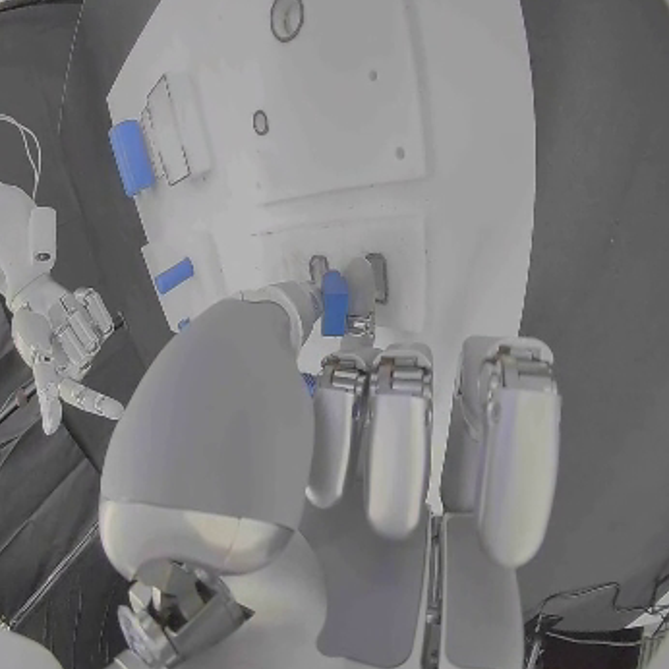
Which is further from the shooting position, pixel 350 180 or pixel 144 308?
pixel 144 308

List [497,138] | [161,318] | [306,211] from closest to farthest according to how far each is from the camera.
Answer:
1. [497,138]
2. [306,211]
3. [161,318]

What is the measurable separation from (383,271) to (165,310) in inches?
11.55

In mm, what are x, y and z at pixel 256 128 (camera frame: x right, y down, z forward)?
(-42, -95, 128)

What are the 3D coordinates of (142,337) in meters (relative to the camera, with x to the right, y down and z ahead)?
(-0.419, 0.009, 0.474)

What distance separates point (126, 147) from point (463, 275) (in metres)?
0.284

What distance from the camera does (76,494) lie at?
65.8cm

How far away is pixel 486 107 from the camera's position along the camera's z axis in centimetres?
8.2

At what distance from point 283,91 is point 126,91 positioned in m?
0.219

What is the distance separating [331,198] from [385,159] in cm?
3.9

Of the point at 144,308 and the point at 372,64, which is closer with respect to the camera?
the point at 372,64

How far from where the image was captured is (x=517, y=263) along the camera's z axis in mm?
102

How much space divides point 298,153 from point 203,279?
0.464ft

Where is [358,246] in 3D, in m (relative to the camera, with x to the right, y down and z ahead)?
(0.013, -0.037, 0.135)

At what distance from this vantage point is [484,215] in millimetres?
102

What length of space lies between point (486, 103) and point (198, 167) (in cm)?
17.9

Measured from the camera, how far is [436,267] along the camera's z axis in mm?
124

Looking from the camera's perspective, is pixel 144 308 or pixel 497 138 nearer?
pixel 497 138

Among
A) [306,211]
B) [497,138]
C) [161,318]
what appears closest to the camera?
[497,138]

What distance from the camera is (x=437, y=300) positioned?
13.1cm

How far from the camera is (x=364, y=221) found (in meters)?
0.128

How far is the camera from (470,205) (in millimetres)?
103

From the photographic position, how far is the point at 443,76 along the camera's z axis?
0.084 meters
